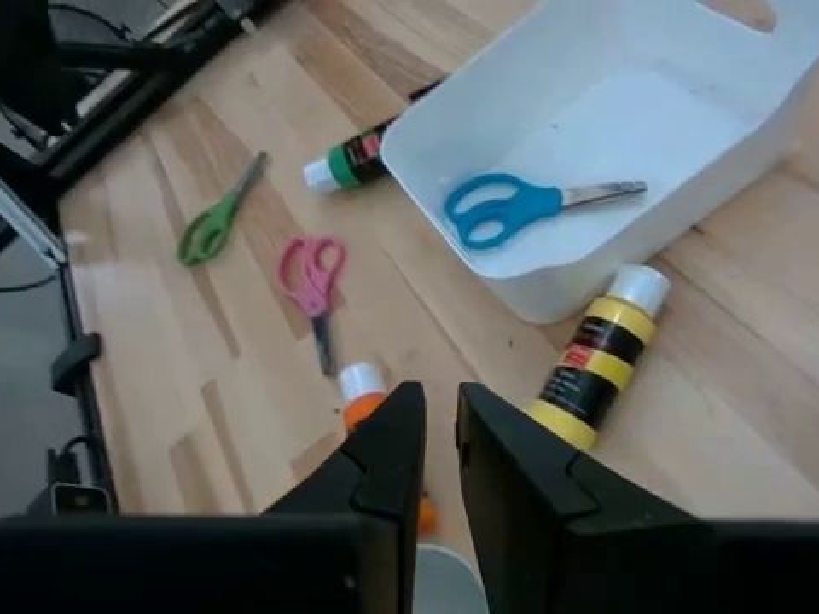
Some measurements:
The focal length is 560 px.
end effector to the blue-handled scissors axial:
0.25 m.
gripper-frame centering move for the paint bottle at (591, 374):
Right 0.09 m and down 0.07 m.
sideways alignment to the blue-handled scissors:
Right 0.08 m.
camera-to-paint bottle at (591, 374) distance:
0.27 m.
